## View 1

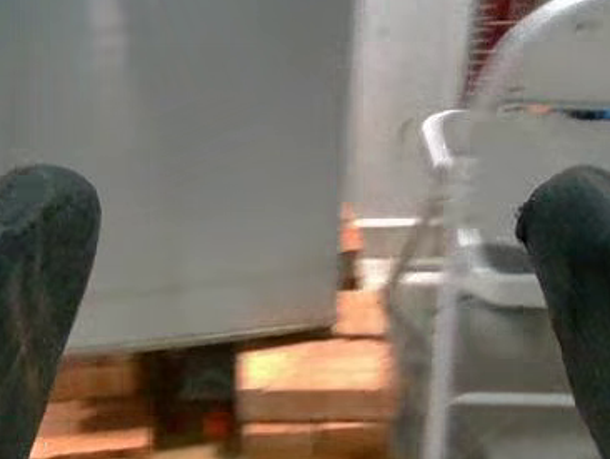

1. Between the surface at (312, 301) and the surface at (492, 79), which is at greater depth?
surface at (312, 301)
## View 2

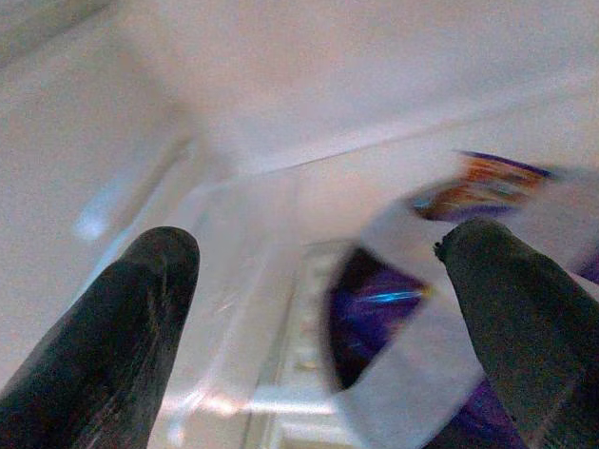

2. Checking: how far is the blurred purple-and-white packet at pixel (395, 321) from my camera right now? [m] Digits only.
0.163
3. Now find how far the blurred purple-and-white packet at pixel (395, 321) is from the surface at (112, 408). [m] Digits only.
0.124
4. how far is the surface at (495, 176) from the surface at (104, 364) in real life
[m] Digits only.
0.193
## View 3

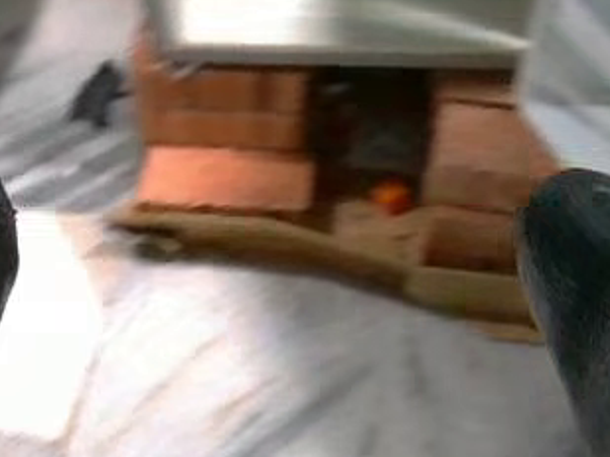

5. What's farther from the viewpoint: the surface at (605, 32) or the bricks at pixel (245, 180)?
bricks at pixel (245, 180)
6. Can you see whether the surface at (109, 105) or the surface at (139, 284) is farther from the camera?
surface at (109, 105)
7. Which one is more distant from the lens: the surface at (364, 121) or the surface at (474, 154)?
surface at (364, 121)
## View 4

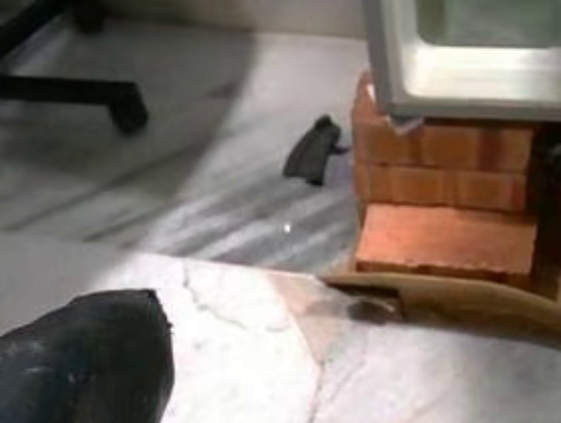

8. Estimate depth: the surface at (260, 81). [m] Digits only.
1.305
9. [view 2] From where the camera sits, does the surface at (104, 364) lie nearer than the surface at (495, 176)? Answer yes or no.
yes
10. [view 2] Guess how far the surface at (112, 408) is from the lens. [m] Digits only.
0.061
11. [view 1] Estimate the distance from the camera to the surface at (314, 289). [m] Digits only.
0.905
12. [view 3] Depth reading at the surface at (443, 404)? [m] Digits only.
0.865
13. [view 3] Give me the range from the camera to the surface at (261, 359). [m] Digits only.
0.886
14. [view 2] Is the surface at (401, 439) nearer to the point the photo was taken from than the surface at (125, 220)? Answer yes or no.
yes
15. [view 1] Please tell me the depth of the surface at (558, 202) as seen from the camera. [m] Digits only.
0.099
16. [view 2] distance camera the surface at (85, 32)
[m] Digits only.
0.286
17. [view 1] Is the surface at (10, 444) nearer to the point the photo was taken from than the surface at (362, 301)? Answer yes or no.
yes
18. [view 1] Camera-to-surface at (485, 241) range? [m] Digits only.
0.790
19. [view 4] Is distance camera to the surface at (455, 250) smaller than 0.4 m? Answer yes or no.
no
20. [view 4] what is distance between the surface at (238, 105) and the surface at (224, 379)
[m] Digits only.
0.482
